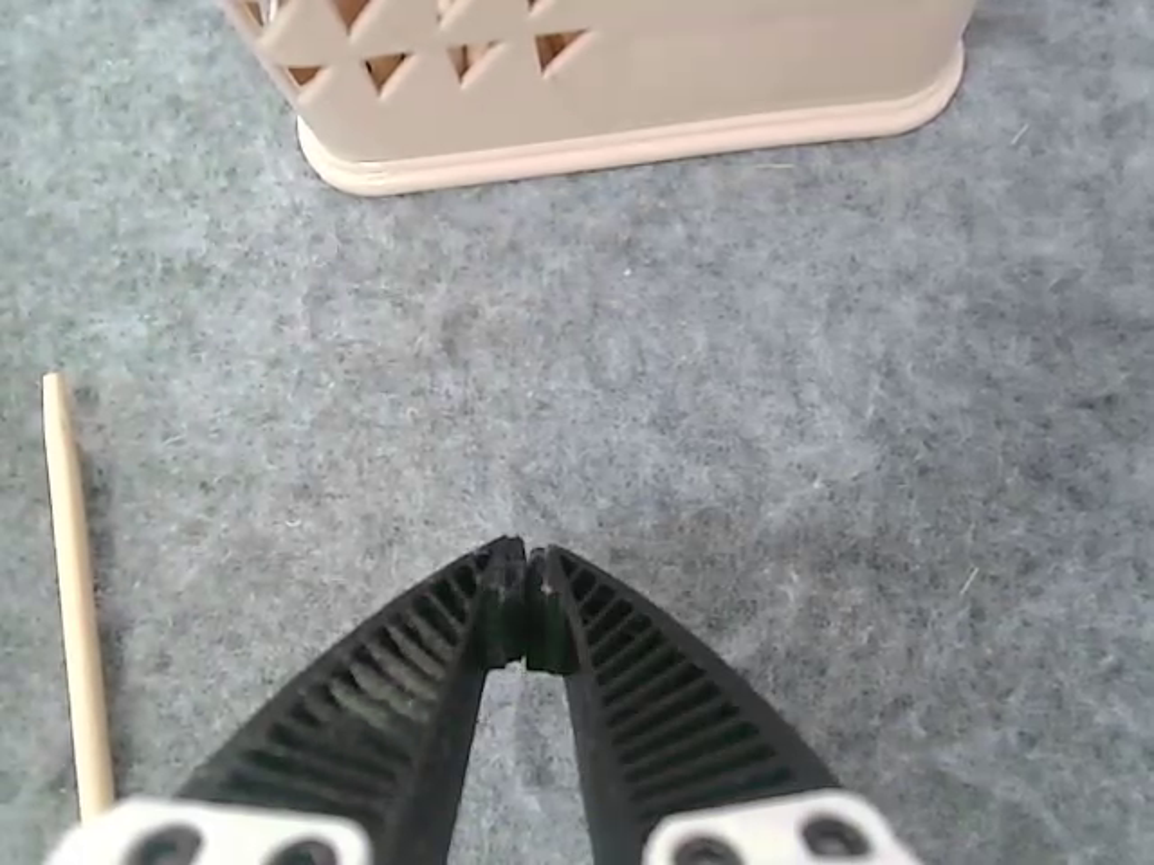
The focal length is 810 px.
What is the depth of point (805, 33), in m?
0.15
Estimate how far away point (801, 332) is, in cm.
16.6
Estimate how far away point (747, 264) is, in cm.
17.1
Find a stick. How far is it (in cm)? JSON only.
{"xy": [69, 527], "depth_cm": 16.6}
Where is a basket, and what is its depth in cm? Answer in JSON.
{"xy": [415, 94], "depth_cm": 15.9}
